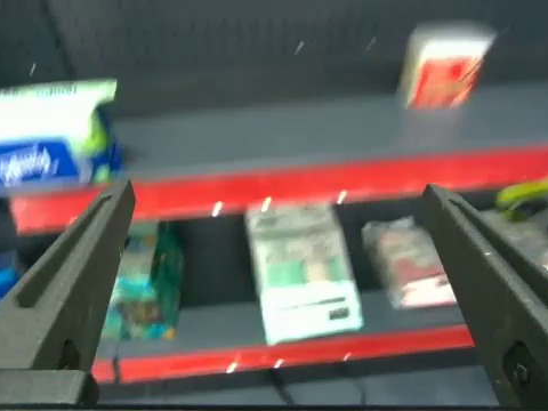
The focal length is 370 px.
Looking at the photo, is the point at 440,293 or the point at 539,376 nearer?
the point at 539,376

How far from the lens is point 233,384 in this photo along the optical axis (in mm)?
1016

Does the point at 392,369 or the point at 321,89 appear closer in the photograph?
the point at 321,89

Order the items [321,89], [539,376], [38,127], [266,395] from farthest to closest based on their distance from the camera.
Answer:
[266,395] → [321,89] → [38,127] → [539,376]

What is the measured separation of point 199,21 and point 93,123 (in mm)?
333

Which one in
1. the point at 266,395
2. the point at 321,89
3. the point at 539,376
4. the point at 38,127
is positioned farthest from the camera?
the point at 266,395

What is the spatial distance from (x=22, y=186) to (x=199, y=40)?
0.380 m

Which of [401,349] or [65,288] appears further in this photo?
[401,349]

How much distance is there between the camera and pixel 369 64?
1.998 ft

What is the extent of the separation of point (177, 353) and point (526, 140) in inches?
24.90

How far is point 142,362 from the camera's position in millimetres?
688

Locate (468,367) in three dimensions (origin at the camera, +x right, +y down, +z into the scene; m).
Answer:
(0.533, 0.445, 1.055)

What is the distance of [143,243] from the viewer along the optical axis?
61.9cm

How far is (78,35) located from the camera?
0.599 m

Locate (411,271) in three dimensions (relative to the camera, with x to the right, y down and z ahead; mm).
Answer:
(273, 132, 764)

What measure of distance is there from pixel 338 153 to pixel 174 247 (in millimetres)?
449

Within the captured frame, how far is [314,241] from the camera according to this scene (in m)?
0.738

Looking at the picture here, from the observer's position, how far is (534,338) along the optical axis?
0.077m

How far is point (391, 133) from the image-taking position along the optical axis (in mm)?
453

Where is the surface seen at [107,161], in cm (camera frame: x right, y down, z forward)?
(-18.4, -4.9, 40.2)

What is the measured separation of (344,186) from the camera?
42.5cm

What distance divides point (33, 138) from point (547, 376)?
40.9cm

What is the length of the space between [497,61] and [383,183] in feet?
1.086
